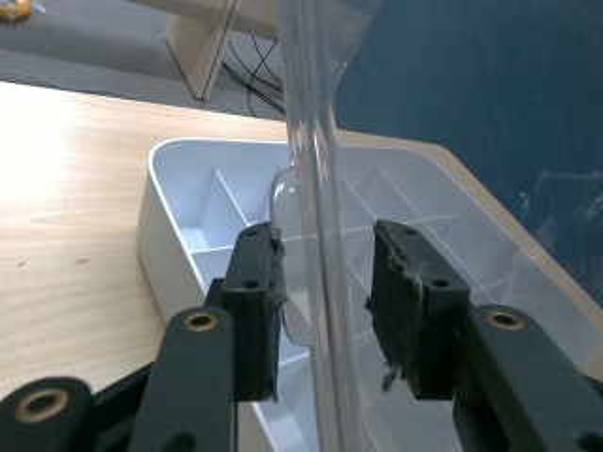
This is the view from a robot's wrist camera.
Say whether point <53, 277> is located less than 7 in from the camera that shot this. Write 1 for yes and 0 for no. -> 0
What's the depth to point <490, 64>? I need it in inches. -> Roughly 7.7 in.
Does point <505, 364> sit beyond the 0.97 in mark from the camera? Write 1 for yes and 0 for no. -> 1
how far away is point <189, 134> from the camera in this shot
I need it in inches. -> Looks like 16.2 in.
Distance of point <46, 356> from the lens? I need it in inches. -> It's 8.5 in away.
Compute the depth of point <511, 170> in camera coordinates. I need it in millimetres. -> 209 mm or so.
